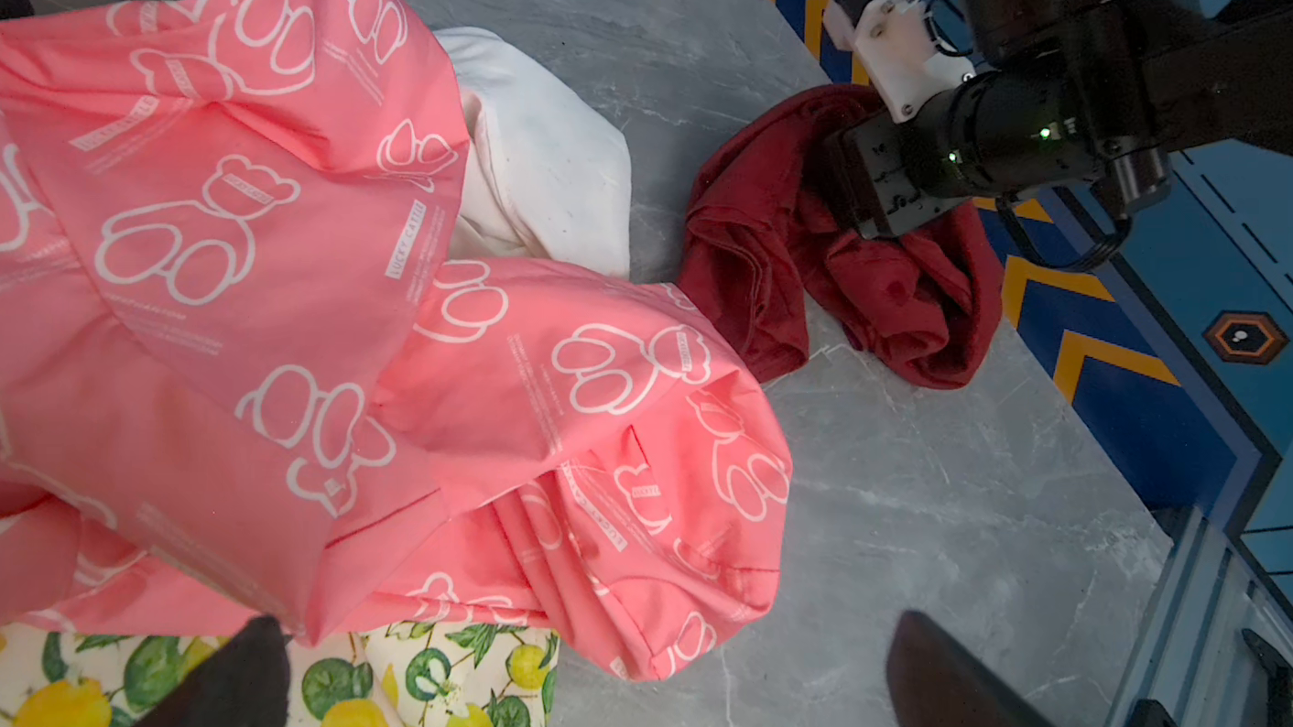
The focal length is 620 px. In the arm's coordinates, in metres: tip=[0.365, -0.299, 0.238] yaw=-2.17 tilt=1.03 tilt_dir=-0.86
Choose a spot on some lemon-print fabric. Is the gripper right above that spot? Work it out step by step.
Lemon-print fabric: at (421, 707)
Spot straight below the gripper: (405, 665)
Offset right in the image ≈ 0.009 m
Offset up in the image ≈ -0.015 m
Image right, in the arm's axes = (cos(yaw), sin(yaw)) = (cos(-2.17), sin(-2.17)) = (-0.564, -0.826)
Image up, in the arm's axes = (-sin(yaw), cos(yaw)) = (0.826, -0.564)
Move = offset right × image right + offset up × image up = 0.009 × (-0.564, -0.826) + (-0.015) × (0.826, -0.564) = (-0.017, 0.001) m
New position = tip + move = (0.365, -0.299) + (-0.017, 0.001) = (0.348, -0.298) m
Distance to move = √((-0.017)² + 0.001²) = 0.017 m
Lined up (within 0.02 m)? 0.017 < 0.02, so yes
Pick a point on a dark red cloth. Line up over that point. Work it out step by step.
Dark red cloth: at (916, 291)
Spot straight below the gripper: (405, 665)
Offset right in the image ≈ 0.296 m
Offset up in the image ≈ 0.200 m
Image right, in the arm's axes = (cos(yaw), sin(yaw)) = (cos(-2.17), sin(-2.17)) = (-0.564, -0.826)
Image up, in the arm's axes = (-sin(yaw), cos(yaw)) = (0.826, -0.564)
Move = offset right × image right + offset up × image up = 0.296 × (-0.564, -0.826) + 0.200 × (0.826, -0.564) = (-0.002, -0.357) m
New position = tip + move = (0.365, -0.299) + (-0.002, -0.357) = (0.363, -0.656) m
Distance to move = √((-0.002)² + (-0.357)²) = 0.357 m
Lined up to begin with (within 0.02 m)? 0.357 ≥ 0.02, so no
